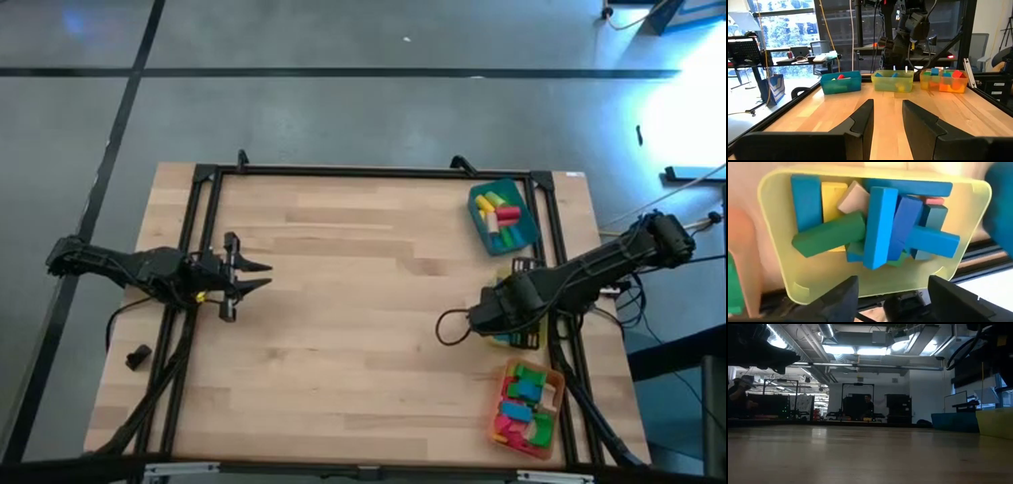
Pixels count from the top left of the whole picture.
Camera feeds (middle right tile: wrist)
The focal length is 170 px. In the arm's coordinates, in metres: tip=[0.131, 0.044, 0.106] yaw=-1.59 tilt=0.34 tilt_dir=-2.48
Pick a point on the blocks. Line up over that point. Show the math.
Blocks: at (880, 225)
Where the gripper would land: (878, 244)
Offset right in the picture ~ 0.003 m
Offset up in the picture ~ 0.018 m
Picture right, in the arm's axes = (cos(yaw), sin(yaw)) = (cos(-1.59), sin(-1.59)) = (-0.019, -1.000)
Picture up, in the arm's axes = (-sin(yaw), cos(yaw)) = (1.000, -0.019)
Move = offset right * picture right + offset up * picture up = 0.003 * (-0.019, -1.000) + 0.018 * (1.000, -0.019) = (0.018, -0.003) m
New position = tip + move = (0.131, 0.044) + (0.018, -0.003) = (0.149, 0.041) m
Distance to move = sqrt(0.018**2 + (-0.003)**2) = 0.018 m
Lined up before the move (within 0.02 m)? 0.018 < 0.02, so yes
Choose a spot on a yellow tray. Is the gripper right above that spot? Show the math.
Yellow tray: at (773, 220)
Where the gripper would land: (878, 244)
Offset right in the picture ~ -0.076 m
Offset up in the picture ~ 0.031 m
Picture right, in the arm's axes = (cos(yaw), sin(yaw)) = (cos(-1.59), sin(-1.59)) = (-0.019, -1.000)
Picture up, in the arm's axes = (-sin(yaw), cos(yaw)) = (1.000, -0.019)
Move = offset right * picture right + offset up * picture up = -0.076 * (-0.019, -1.000) + 0.031 * (1.000, -0.019) = (0.032, 0.075) m
New position = tip + move = (0.131, 0.044) + (0.032, 0.075) = (0.163, 0.119) m
Distance to move = sqrt(0.032**2 + 0.075**2) = 0.082 m
Lined up (within 0.02 m)? 0.082 >= 0.02, so no
